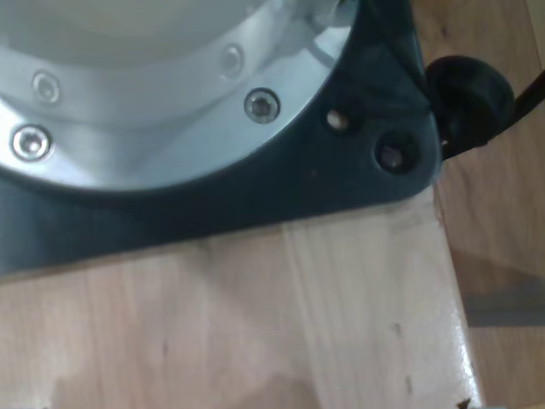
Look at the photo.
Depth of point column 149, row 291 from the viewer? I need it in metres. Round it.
0.17 meters from the camera.
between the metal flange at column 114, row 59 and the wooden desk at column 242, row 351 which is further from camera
Looks like the wooden desk.
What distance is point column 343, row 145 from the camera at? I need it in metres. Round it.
About 0.18 meters.
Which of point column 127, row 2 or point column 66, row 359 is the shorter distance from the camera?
Closer: point column 127, row 2
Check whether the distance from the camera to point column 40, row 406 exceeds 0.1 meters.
yes
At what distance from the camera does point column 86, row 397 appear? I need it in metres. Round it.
0.17 meters or so.
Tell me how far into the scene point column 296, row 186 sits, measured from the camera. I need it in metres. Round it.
That's 0.18 meters.
